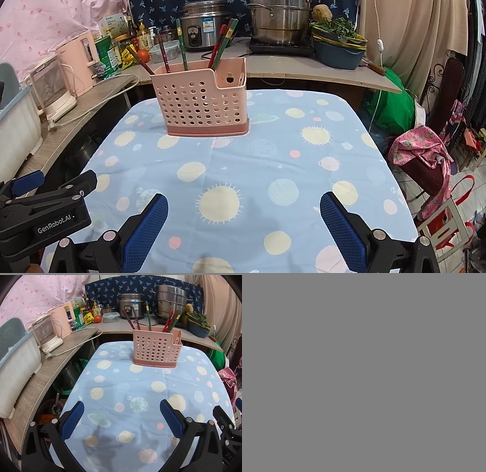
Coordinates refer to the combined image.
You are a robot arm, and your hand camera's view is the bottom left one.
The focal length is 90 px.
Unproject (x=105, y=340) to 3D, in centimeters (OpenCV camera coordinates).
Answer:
(-12.2, -26.3, 70.0)

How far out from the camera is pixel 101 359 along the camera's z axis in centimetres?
42.3

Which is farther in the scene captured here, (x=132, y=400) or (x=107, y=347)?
(x=107, y=347)

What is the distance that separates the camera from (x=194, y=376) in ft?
0.96

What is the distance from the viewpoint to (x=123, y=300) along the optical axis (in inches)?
24.91

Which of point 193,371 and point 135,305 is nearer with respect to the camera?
point 193,371

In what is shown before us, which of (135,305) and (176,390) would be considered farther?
(135,305)

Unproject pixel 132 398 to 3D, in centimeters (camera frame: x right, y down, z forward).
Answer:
(3.4, 7.5, 26.9)

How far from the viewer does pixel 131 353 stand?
43.2 centimetres

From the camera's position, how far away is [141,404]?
25.2 cm

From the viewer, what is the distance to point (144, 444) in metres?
0.17

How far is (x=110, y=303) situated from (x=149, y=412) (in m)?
1.20

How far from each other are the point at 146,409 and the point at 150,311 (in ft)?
3.67

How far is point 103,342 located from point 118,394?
1.878ft

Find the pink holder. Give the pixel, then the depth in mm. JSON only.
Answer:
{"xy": [157, 347], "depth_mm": 297}

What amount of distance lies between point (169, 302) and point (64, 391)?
3.177ft

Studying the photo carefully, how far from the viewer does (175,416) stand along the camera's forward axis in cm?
7.1

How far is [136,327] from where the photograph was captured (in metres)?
0.32
